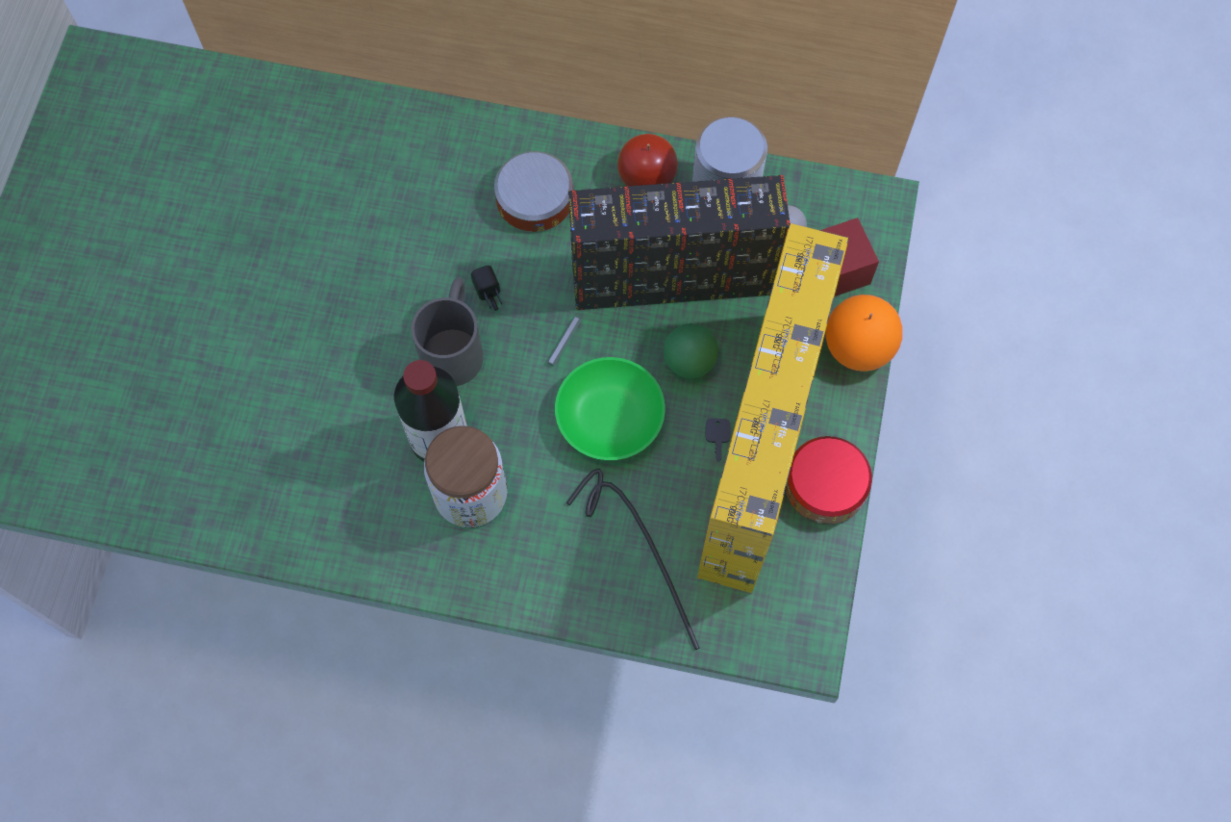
the can at (828, 479) depth (m): 1.5
the point at (1174, 314) depth (m): 2.3
the mug at (449, 335) depth (m): 1.6
the box at (677, 241) depth (m): 1.5
the point at (1144, 351) depth (m): 2.3
